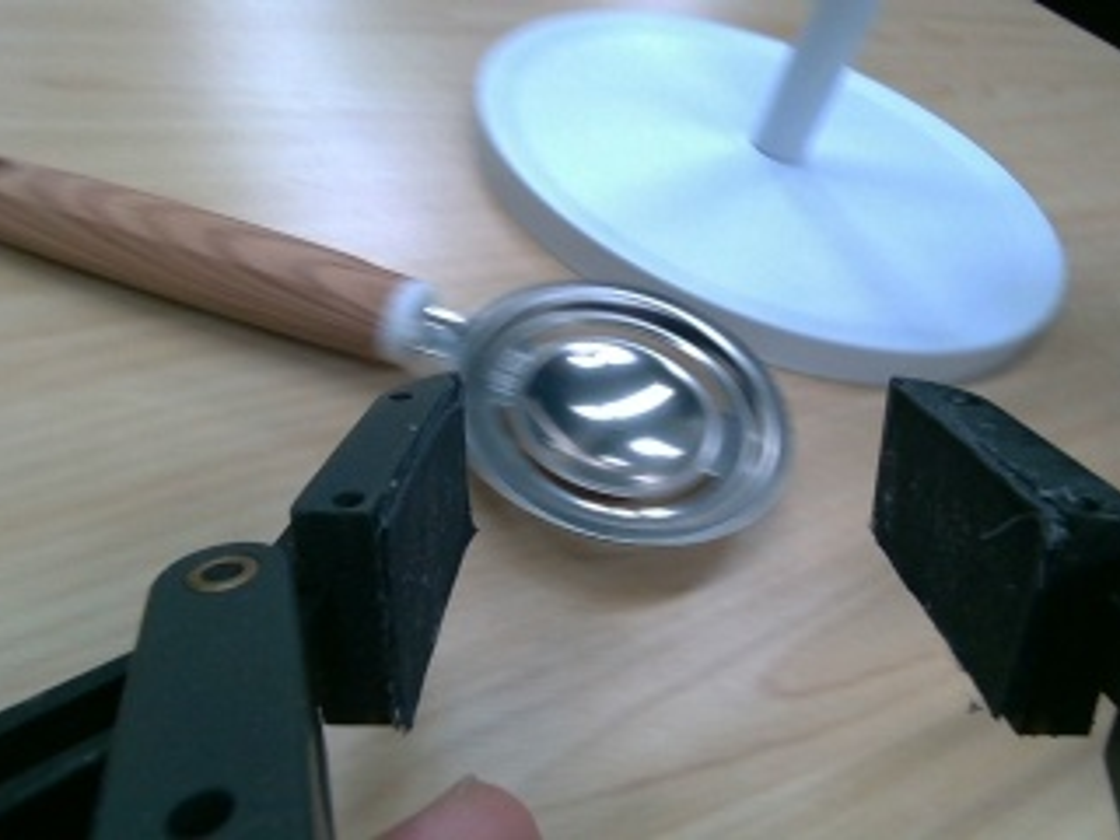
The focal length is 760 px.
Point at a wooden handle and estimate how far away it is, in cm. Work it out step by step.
Position in the image: (236, 271)
Opposite edges: (130, 283), (157, 196)
Span in pixels = √((157 - 130)² + (283 - 196)²) = 91 px
Physical span ≈ 1.9 cm
Distance = focal length · physical span / span in pixels = 760 · 1.9 / 91 = 15.9 cm
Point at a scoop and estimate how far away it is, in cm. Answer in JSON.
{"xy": [628, 425], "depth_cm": 15.8}
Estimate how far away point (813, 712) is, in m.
0.14
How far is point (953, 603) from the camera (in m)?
0.09
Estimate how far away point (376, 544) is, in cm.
7.0
